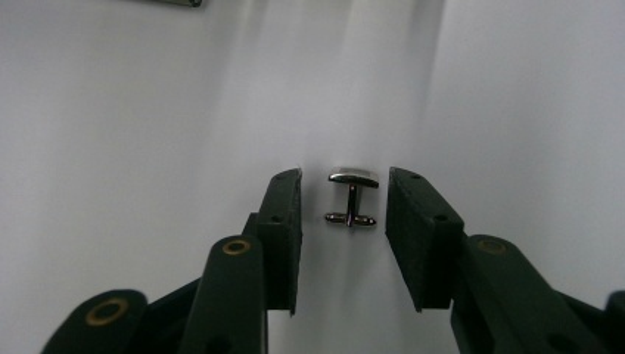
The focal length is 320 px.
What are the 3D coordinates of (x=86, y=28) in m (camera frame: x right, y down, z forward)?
(-0.097, -0.064, 0.136)

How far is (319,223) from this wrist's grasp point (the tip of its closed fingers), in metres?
0.01

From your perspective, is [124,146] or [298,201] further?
[124,146]

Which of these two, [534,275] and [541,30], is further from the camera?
[541,30]

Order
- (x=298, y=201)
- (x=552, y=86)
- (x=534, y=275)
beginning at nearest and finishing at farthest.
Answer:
(x=534, y=275) < (x=298, y=201) < (x=552, y=86)

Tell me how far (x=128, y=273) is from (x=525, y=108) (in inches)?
6.31

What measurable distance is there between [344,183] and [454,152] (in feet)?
0.13

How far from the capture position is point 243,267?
0.204 feet

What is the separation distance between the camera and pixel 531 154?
11.1 cm

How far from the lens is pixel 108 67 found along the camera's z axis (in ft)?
0.44

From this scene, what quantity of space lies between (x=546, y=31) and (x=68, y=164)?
19.2 centimetres

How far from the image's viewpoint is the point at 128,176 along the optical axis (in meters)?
0.13

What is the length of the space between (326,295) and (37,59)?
157 mm

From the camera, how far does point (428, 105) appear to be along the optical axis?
117mm

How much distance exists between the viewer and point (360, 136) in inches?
4.66

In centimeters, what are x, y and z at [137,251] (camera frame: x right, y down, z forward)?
(-6.9, 2.9, 12.5)

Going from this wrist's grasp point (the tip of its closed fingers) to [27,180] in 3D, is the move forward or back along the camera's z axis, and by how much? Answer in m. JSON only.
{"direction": "forward", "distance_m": 0.020}

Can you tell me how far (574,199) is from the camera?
10.8 centimetres

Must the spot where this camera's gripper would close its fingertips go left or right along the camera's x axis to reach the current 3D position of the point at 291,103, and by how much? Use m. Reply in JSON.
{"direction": "left", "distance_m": 0.018}

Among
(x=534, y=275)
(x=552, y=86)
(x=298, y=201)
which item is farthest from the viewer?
(x=552, y=86)

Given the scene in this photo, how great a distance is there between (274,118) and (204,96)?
0.100 feet

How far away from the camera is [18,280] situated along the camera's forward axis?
5.10 inches

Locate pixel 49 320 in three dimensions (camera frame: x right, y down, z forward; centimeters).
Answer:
(-10.5, 5.7, 12.7)

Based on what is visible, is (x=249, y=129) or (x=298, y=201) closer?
(x=298, y=201)

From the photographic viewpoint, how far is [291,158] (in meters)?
0.12

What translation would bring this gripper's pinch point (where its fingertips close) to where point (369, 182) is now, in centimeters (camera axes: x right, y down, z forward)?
(0.8, -0.6, -1.5)

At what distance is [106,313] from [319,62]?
10.3 cm
